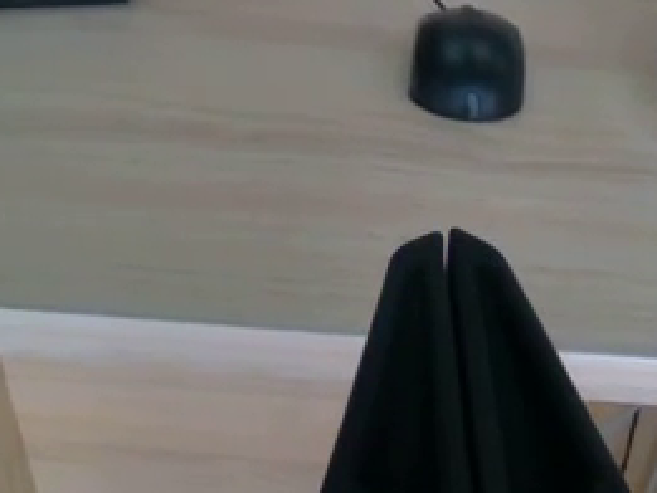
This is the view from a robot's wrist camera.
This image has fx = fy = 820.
> Would the mouse be narrow enough for fingers opened to 0.02 metres?
a: No
b: Yes
a
> Which way should someone move the mouse so it appears centred left-to-right in the photo, with the camera unchanged?
a: right
b: left
b
